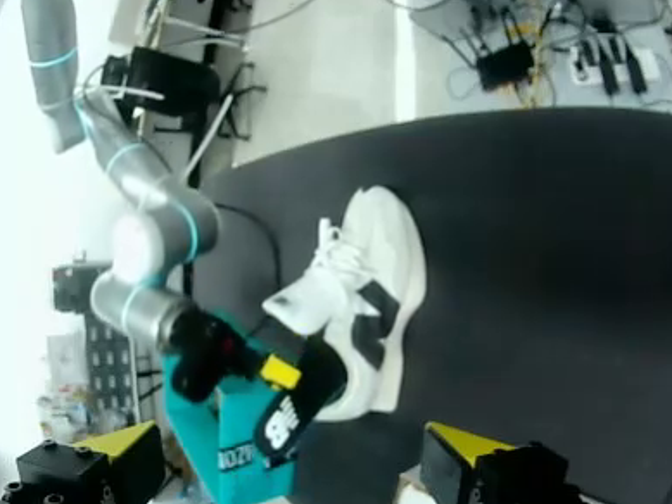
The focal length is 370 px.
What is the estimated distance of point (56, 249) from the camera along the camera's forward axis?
7.915 ft

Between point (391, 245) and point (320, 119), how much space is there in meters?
1.587

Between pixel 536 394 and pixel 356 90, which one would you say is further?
pixel 356 90

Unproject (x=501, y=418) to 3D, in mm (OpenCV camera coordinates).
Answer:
(180, 169, 328)

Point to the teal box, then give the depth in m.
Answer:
(234, 444), 0.521 m

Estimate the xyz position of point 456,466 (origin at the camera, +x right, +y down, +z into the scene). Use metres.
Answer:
(0.035, 0.057, 0.084)

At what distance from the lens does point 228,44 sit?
2644mm

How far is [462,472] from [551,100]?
108.0 centimetres

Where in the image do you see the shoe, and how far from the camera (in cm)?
(365, 292), 40.9 cm

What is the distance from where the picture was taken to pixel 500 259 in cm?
34.9

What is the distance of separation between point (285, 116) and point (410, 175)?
1.841 metres

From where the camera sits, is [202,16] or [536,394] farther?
[202,16]

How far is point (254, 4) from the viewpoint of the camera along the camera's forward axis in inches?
100.21

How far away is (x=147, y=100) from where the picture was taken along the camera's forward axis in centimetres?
194.3

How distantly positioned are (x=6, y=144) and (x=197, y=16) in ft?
7.475

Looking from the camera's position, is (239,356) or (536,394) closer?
(536,394)

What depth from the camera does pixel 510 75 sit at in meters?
0.922

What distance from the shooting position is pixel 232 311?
84.2 cm

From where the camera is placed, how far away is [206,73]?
7.178 ft
